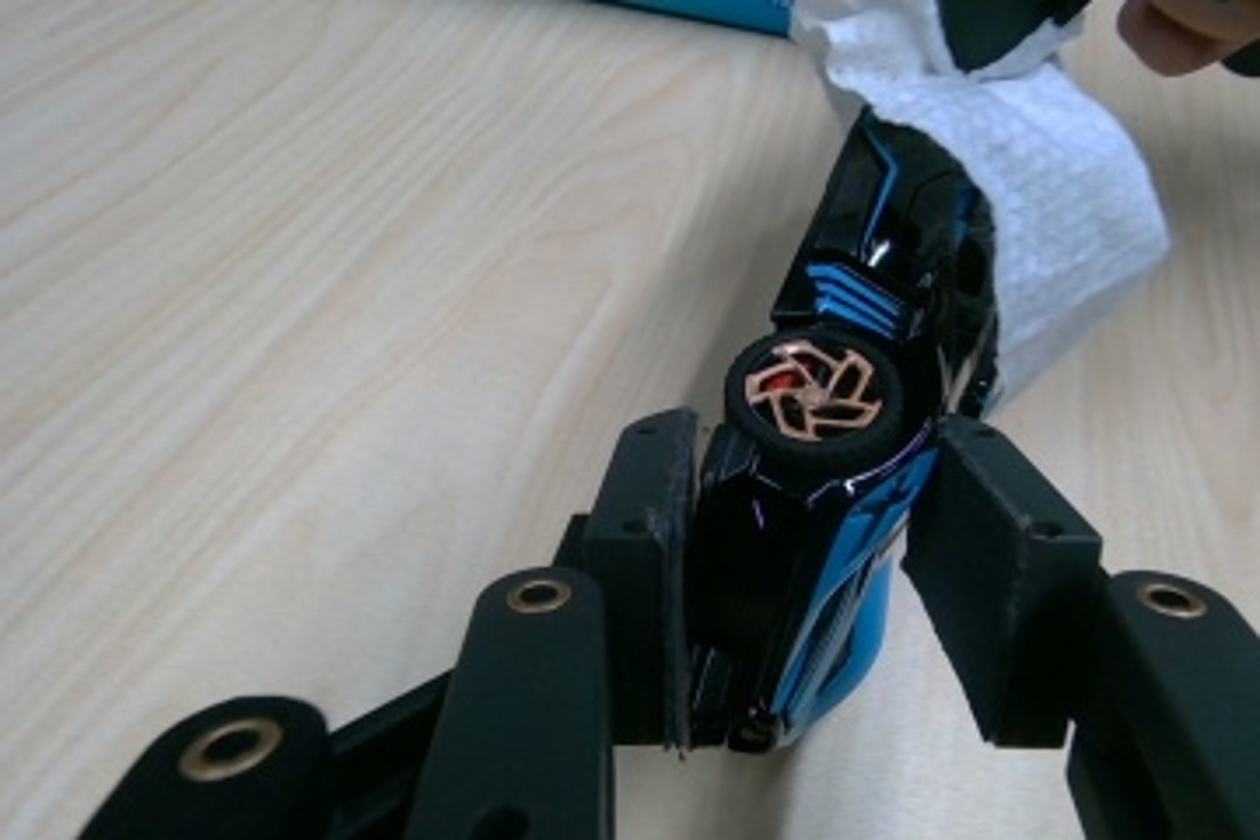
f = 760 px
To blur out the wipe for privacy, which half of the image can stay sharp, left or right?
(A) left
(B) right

A

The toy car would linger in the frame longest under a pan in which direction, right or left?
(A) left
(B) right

B

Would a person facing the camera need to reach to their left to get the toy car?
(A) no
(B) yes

B

